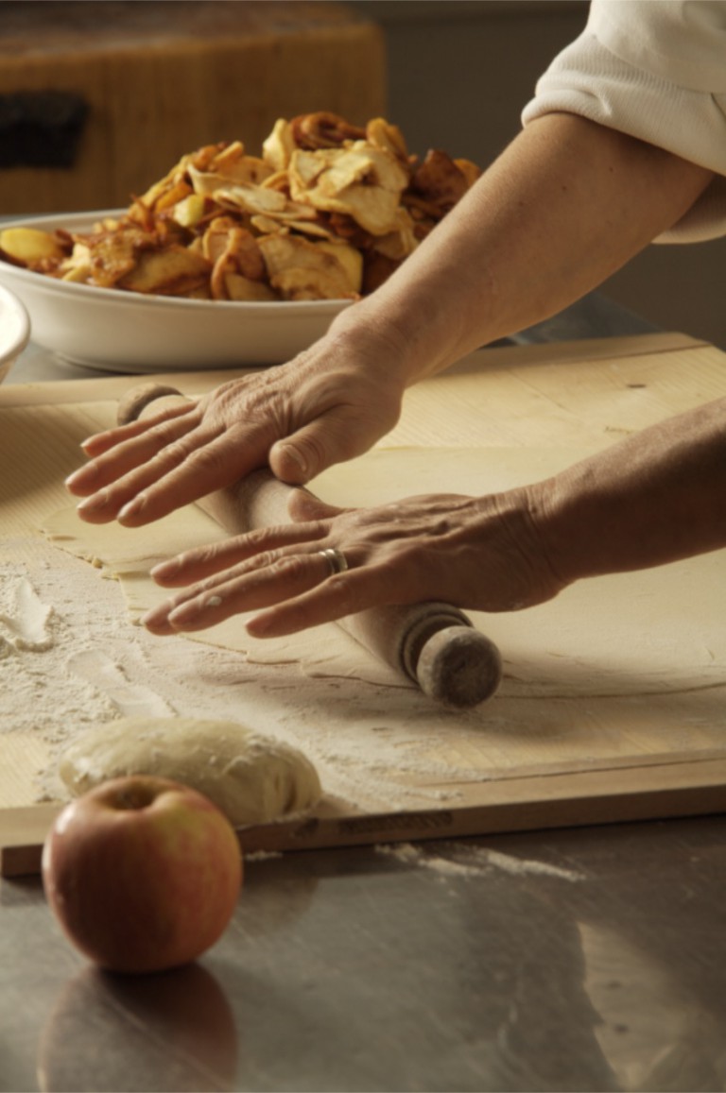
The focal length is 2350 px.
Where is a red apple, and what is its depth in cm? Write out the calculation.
Location: (142, 874)
Opposite edges: (46, 845), (236, 899)
Apparent size = √((236 - 46)² + (899 - 845)²) = 198 px
Physical size ≈ 7.8 cm
Depth = focal length · physical size / apparent size = 2350 · 7.8 / 198 = 92.6 cm
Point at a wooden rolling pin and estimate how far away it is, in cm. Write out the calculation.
Location: (376, 628)
Opposite edges: (124, 396), (488, 697)
Apparent size = √((488 - 124)² + (697 - 396)²) = 472 px
Physical size ≈ 23.4 cm
Depth = focal length · physical size / apparent size = 2350 · 23.4 / 472 = 116.5 cm
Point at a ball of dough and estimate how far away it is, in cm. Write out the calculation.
Location: (198, 763)
Opposite edges: (67, 747), (319, 782)
Apparent size = √((319 - 67)² + (782 - 747)²) = 254 px
Physical size ≈ 11.2 cm
Depth = focal length · physical size / apparent size = 2350 · 11.2 / 254 = 103.6 cm
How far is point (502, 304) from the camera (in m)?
1.535
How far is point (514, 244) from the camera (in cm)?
151.8
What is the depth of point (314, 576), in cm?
118.9
